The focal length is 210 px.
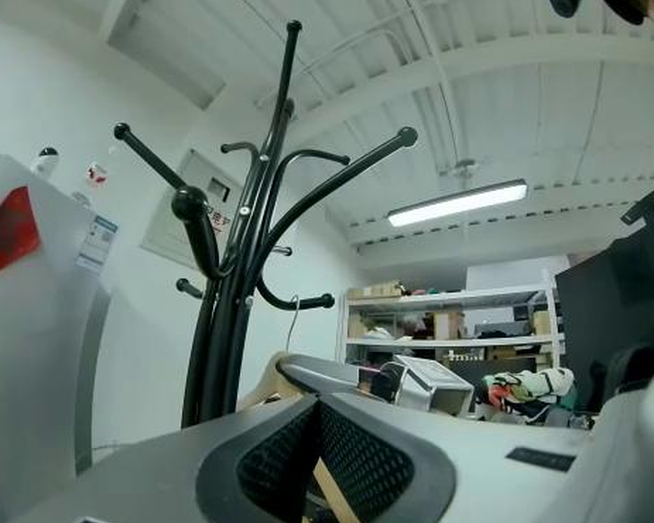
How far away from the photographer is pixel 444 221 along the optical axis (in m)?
2.567

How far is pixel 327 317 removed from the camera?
81.14 inches

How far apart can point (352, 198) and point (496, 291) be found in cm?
175.3

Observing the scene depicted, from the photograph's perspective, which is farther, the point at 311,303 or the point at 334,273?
the point at 334,273

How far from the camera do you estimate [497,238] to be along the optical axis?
2.260m

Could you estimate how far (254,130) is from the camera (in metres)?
1.382

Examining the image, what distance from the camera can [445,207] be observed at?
164.2cm

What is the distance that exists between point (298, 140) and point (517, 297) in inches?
93.41

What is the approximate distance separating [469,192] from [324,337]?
1784 mm

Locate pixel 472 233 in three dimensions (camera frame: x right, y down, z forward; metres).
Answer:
(1.864, -0.384, 2.456)

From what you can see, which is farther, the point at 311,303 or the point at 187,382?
the point at 311,303

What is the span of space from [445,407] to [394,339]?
194.9 centimetres

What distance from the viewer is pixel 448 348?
1.659 m

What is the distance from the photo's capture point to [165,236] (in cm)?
79.0

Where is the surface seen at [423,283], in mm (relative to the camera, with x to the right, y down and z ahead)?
(1595, 344, 3356)

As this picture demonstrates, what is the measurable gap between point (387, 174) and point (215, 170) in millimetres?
1583

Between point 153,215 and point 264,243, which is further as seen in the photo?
point 153,215

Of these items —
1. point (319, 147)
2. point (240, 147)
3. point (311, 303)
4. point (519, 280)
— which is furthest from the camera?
point (519, 280)

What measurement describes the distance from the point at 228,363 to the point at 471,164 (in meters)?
1.709

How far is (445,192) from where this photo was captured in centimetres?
211.5

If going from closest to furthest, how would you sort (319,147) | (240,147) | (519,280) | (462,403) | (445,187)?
(462,403) < (240,147) < (319,147) < (445,187) < (519,280)

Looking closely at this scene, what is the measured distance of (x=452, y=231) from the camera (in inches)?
103.17

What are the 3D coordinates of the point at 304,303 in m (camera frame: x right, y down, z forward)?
(-0.029, 0.054, 0.270)
